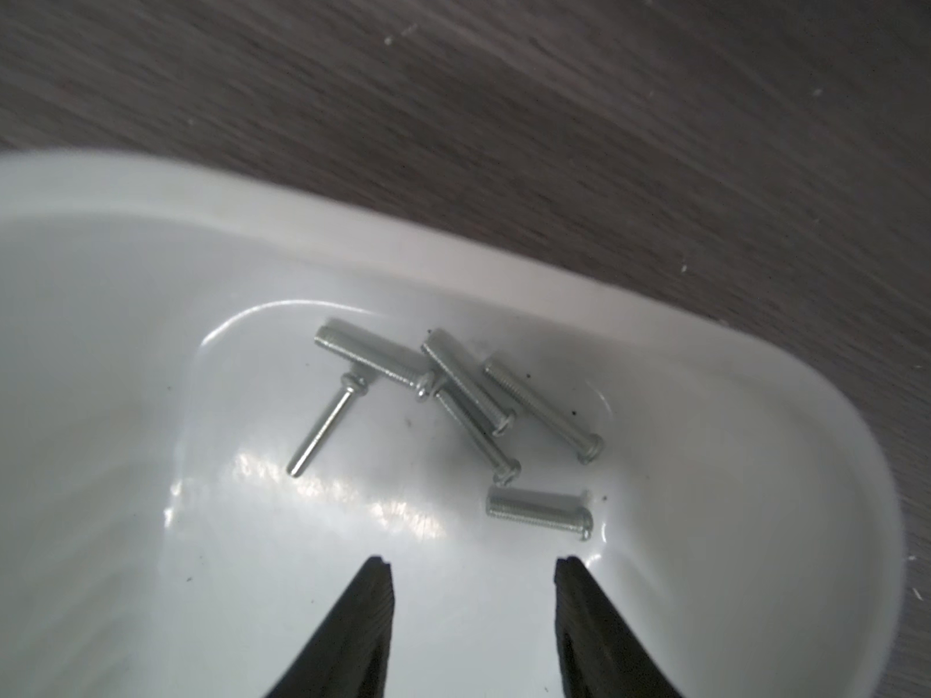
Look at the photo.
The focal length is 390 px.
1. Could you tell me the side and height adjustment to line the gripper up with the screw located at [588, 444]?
3.2 centimeters to the right, 0.9 centimeters up
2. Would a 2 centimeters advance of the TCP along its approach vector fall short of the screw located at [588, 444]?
yes
